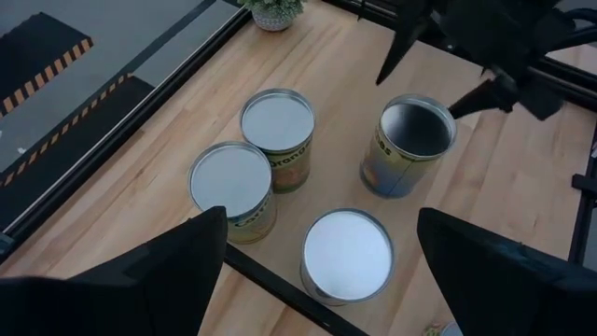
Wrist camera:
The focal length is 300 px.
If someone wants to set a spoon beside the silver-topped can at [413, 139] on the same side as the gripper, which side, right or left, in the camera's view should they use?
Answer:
left
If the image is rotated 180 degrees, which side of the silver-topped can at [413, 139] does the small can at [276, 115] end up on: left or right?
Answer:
right
